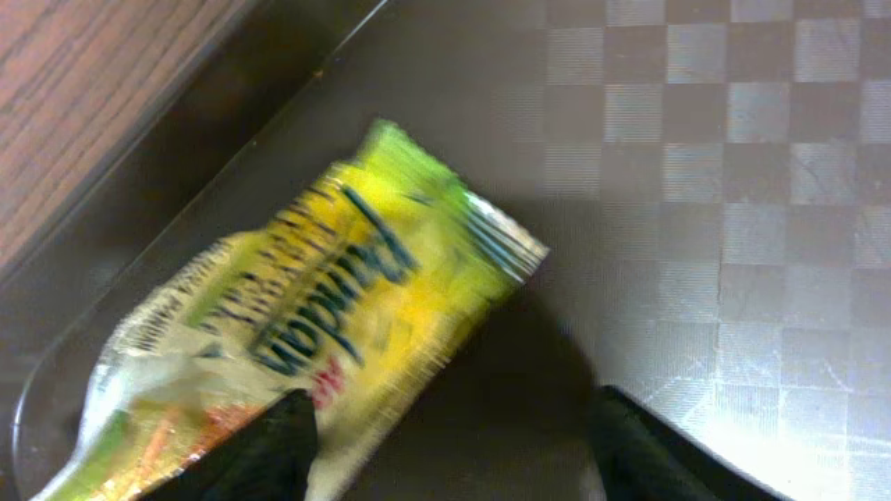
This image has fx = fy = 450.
Operator: Looking at the wrist camera feed, what's the up/down separation between the yellow-green snack wrapper and the gripper's pointing line? (Unit: cm)
Robot: up 2.0 cm
Operator: What's the remaining forward stroke to the yellow-green snack wrapper? (Unit: cm)
Robot: 1.0 cm
Operator: By how much, and which way, is the yellow-green snack wrapper off to the side of the gripper? (Unit: cm)
Robot: left 2.4 cm
